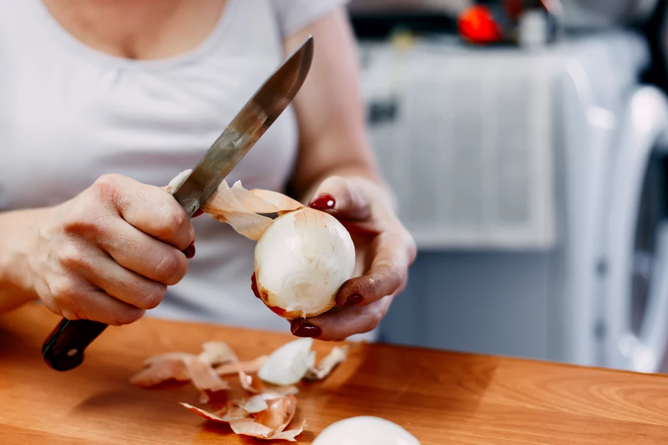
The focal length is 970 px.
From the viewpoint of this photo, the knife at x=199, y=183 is 64.9 cm away.
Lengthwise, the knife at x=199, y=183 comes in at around 28.0 cm.
